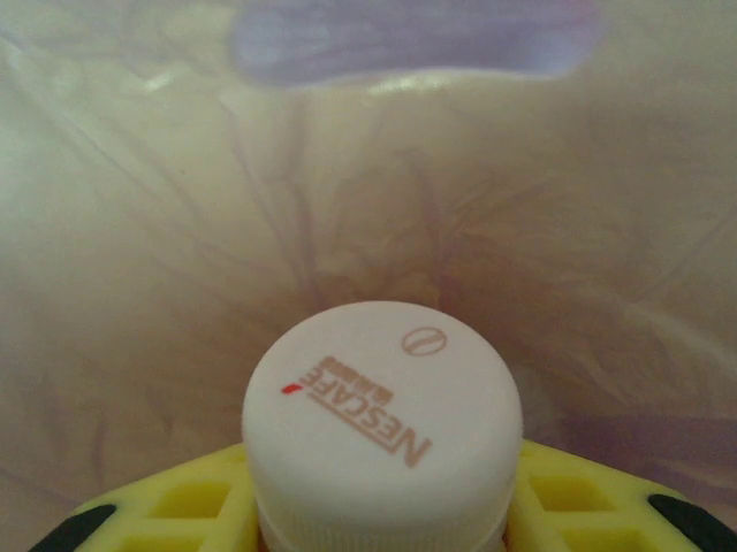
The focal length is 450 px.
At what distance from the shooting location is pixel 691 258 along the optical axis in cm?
13.1

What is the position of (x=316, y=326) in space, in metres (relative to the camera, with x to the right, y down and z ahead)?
(-0.009, 0.008, 0.074)

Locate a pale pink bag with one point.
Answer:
[369,196]

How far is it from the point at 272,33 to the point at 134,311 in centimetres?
11.0

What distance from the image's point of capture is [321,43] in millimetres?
110

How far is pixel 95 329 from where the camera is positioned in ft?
0.494

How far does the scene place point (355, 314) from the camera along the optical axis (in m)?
0.076

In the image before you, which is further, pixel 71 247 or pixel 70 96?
pixel 71 247

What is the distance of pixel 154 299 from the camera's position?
0.551 feet

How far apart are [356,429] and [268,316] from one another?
7.04 inches

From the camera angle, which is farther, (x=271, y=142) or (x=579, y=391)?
(x=579, y=391)

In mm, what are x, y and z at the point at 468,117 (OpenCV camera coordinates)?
(28, -45, 128)

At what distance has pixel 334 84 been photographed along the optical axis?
12.2 cm

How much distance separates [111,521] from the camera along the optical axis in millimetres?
60

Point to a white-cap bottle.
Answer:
(380, 420)

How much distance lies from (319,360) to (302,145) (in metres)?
0.091

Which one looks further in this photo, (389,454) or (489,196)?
(489,196)

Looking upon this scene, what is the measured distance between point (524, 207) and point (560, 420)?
19.1 centimetres

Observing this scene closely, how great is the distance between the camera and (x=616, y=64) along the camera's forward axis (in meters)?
0.097
